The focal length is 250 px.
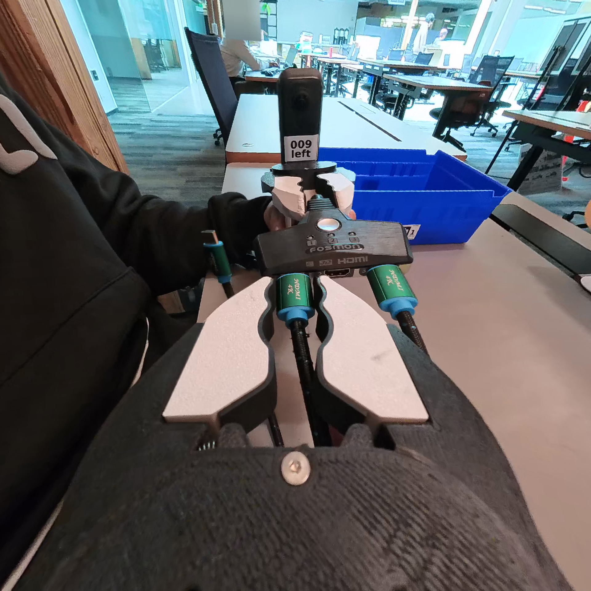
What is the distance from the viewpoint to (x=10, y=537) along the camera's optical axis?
0.574ft

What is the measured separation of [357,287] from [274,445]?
233 mm

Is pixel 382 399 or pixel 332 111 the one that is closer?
pixel 382 399

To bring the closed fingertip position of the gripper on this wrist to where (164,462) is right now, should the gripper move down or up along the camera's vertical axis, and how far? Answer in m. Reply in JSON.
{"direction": "down", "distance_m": 0.045}

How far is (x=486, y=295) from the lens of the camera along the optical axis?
14.35 inches

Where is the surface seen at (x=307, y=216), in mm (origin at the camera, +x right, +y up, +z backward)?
(8, 53, -166)

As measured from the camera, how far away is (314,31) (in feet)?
15.889

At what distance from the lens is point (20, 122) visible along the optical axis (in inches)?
9.04

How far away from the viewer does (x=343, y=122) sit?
1.058 metres

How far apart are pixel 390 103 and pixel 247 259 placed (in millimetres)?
4954

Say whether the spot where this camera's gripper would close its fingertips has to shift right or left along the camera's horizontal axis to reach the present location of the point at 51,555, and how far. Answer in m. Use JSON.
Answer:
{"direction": "left", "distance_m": 0.042}

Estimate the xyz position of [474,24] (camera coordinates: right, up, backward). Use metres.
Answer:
(3.412, 5.151, -4.718)

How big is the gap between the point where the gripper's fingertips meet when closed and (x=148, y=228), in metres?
0.284

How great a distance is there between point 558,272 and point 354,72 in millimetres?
5813

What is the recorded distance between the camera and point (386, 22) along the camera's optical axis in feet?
15.935

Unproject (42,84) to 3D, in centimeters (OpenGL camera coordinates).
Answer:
(-52.8, 44.1, -51.8)

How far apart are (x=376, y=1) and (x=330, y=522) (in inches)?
300.05

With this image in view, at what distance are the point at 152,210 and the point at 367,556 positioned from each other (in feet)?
1.305

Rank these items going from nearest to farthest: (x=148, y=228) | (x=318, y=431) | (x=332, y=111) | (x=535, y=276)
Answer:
(x=318, y=431) → (x=148, y=228) → (x=535, y=276) → (x=332, y=111)

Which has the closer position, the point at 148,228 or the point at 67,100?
the point at 148,228

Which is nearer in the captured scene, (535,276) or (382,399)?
(382,399)

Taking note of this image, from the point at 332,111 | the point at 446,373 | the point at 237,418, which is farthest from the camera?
the point at 332,111

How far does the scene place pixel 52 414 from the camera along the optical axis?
7.69 inches

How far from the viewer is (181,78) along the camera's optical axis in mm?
4720

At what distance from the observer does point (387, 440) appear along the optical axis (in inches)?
2.38

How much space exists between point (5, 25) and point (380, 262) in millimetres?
817

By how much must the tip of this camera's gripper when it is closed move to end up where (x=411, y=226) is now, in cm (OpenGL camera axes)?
(19.2, 10.7, -26.7)
